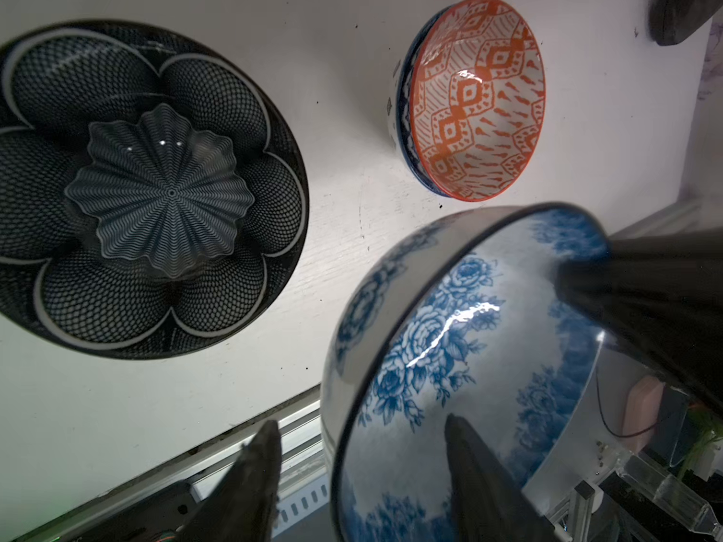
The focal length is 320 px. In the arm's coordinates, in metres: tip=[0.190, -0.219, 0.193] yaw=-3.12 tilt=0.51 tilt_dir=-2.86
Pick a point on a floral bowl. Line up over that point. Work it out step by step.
Floral bowl: at (120, 178)
Where the gripper would land: (255, 247)
Offset right in the image ≈ -0.064 m
Offset up in the image ≈ 0.060 m
Image right, in the arm's axes = (cos(yaw), sin(yaw)) = (cos(-3.12), sin(-3.12)) = (-1.000, -0.022)
Image up, in the arm's axes = (-sin(yaw), cos(yaw)) = (0.022, -1.000)
Move = offset right × image right + offset up × image up = -0.064 × (-1.000, -0.022) + 0.060 × (0.022, -1.000) = (0.065, -0.059) m
Goal = tip + move = (0.190, -0.219) + (0.065, -0.059) = (0.255, -0.278) m
Distance to move = √(0.065² + (-0.059)²) = 0.088 m
Lined up to begin with (within 0.02 m)? 0.088 ≥ 0.02, so no
